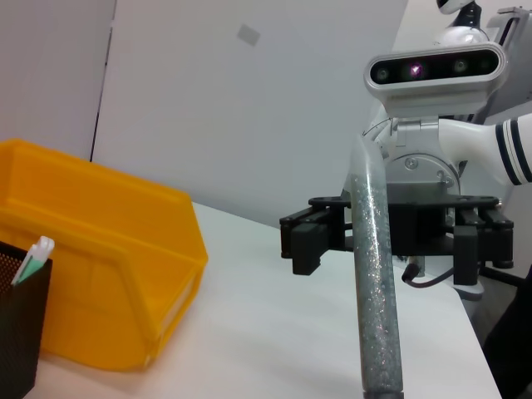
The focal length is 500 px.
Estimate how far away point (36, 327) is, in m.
0.348
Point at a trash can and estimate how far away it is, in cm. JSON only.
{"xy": [92, 267], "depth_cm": 36.8}
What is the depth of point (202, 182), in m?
0.819
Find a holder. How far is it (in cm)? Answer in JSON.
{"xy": [17, 333], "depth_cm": 32.3}
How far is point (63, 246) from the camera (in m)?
0.366
